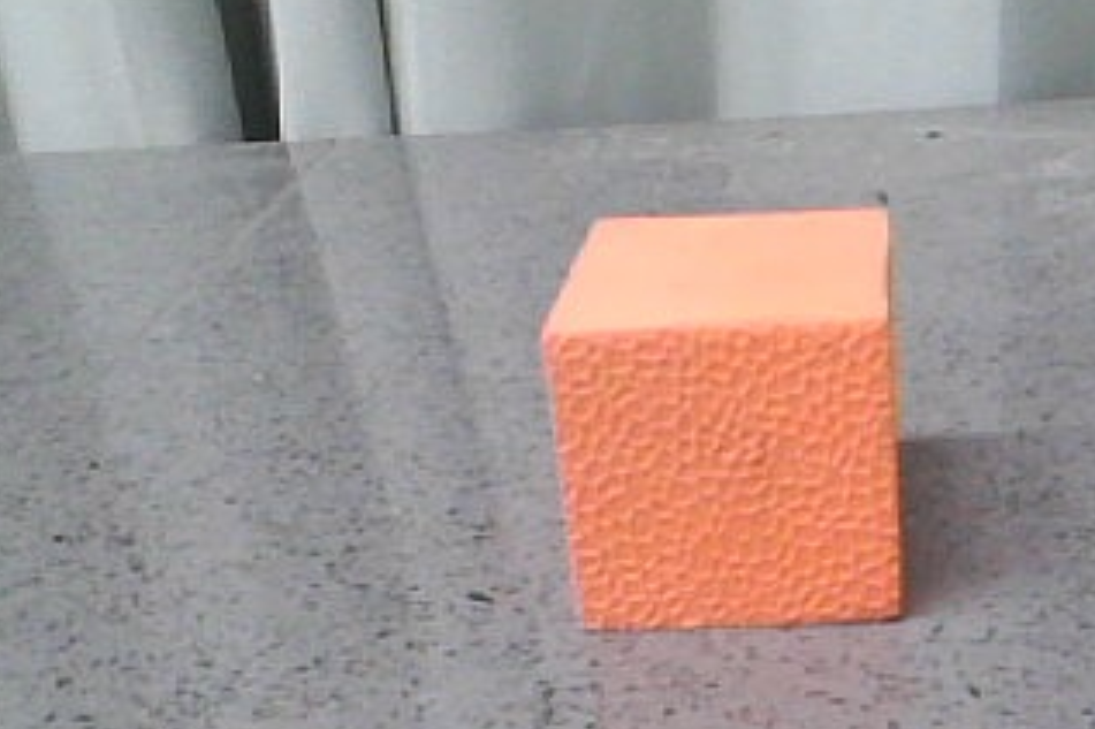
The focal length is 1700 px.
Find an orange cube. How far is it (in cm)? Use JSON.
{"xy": [716, 343], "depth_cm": 29.0}
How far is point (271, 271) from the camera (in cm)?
51.7
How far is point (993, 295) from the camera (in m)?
0.464
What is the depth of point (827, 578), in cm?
30.9
